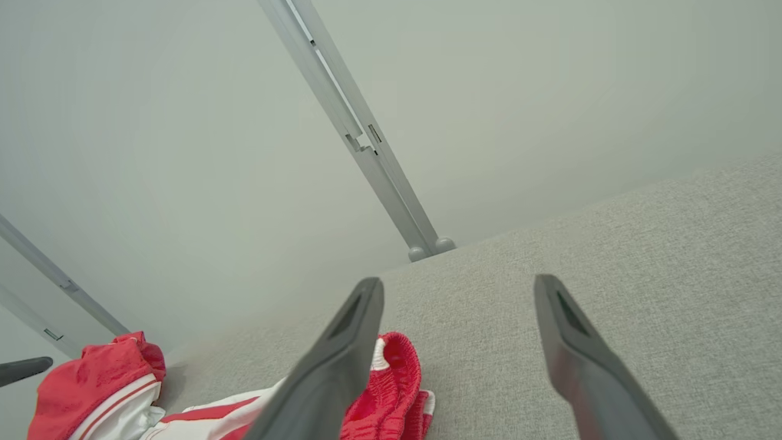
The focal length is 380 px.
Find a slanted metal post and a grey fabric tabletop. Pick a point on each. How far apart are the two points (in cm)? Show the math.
Slanted metal post: pixel (354, 127), depth: about 69.7 cm
Grey fabric tabletop: pixel (721, 289), depth: about 25.0 cm
Gap across the image: about 43.9 cm
Depth gap = 69.7 - 25.0 = 44.7 cm
Straight-line distance = sqrt(gap across the image^2 + depth gap^2) = sqrt(43.9^2 + 44.7^2) = 62.7 cm
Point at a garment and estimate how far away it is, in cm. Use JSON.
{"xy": [393, 436], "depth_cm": 22.2}
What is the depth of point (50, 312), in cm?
91.8
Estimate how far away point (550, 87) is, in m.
0.61
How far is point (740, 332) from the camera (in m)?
0.22
